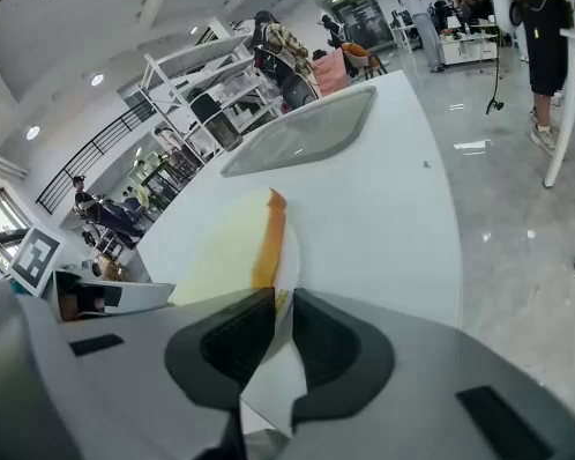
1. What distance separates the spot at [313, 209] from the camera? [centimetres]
Its depth is about 16.6 cm.
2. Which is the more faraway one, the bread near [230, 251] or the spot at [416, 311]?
That would be the bread near [230, 251].
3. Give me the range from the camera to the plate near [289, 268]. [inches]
5.1 in.
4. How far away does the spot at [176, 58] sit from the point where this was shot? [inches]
46.5 in from the camera.
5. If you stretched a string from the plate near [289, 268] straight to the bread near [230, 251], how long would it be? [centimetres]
Just about 4.8 cm.
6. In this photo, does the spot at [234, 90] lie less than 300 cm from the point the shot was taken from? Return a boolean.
True
